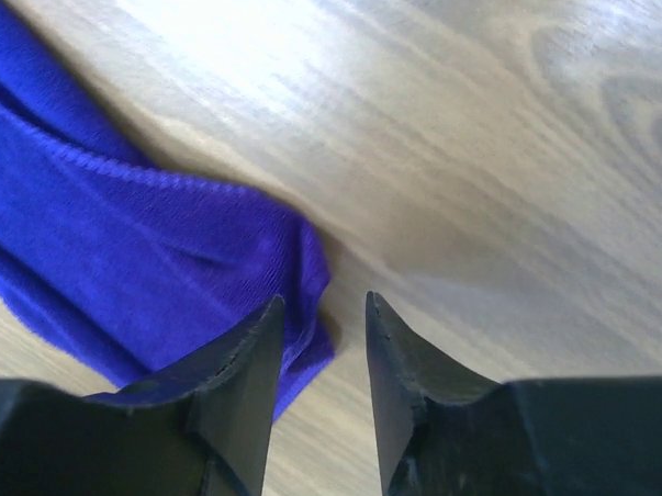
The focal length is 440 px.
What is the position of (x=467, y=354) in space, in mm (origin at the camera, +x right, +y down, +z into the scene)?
(54, 43, 172)

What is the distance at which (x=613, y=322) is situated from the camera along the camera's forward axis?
0.14m

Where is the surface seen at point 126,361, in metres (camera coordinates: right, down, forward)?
(-0.116, 0.065, 0.248)

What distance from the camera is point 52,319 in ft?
0.79

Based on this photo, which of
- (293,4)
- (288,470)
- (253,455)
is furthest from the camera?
(288,470)

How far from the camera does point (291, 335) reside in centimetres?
18.0

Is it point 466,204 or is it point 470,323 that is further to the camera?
point 470,323

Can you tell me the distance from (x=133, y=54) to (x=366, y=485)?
0.784 ft

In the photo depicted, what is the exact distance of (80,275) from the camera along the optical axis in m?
0.23

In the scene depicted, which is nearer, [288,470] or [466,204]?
[466,204]

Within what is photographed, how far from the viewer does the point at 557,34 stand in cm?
11.0

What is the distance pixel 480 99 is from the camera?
0.408ft

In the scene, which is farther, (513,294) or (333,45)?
(513,294)

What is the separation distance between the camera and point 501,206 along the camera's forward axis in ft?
0.45

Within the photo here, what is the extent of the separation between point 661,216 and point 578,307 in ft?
0.13

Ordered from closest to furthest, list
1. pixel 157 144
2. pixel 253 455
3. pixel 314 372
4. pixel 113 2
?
pixel 253 455 → pixel 113 2 → pixel 157 144 → pixel 314 372

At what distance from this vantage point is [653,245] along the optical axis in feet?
0.42

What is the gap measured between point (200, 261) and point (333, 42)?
10.8 cm

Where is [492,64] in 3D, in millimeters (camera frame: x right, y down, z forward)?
(45, -51, 119)

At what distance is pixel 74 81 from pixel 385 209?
0.13m

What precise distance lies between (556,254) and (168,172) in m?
0.15

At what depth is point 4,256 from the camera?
238 millimetres

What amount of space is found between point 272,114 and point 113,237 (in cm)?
10.7
